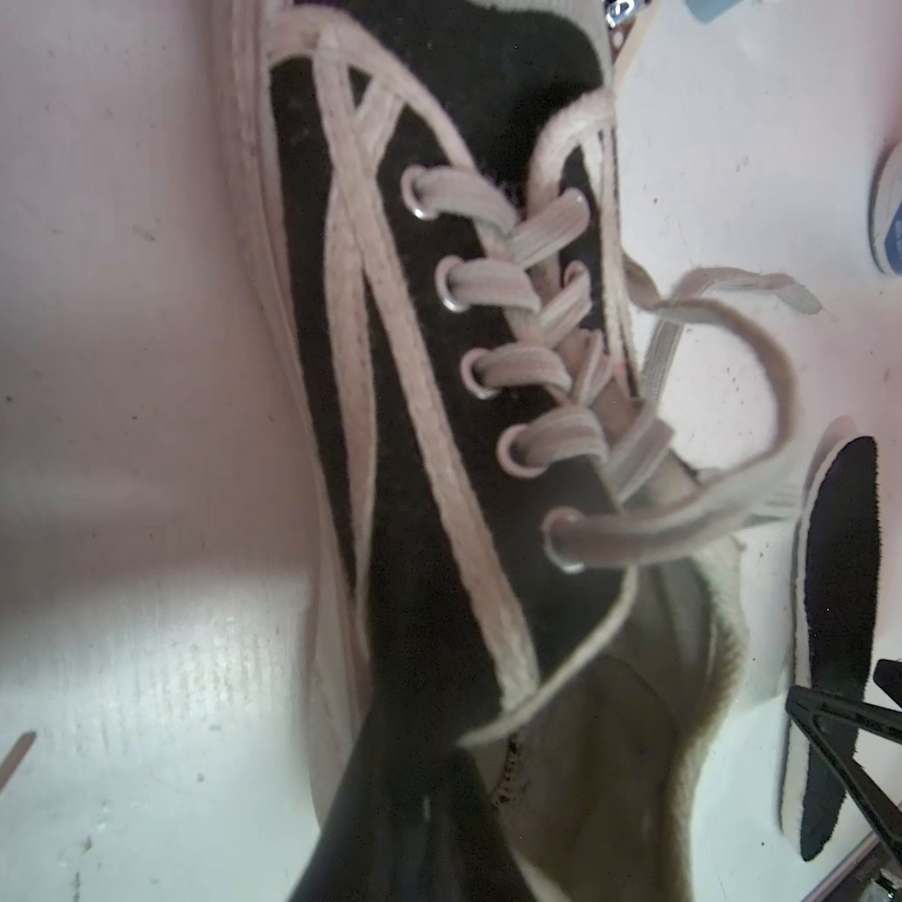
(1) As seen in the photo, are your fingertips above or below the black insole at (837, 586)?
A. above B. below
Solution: B
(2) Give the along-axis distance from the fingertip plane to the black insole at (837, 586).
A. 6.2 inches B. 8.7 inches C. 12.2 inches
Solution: A
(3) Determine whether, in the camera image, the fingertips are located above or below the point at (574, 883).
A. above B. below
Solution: A
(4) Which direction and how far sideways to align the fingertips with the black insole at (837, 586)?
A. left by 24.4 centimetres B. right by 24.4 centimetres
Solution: B
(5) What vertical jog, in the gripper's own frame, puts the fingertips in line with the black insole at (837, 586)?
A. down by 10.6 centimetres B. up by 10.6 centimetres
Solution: A
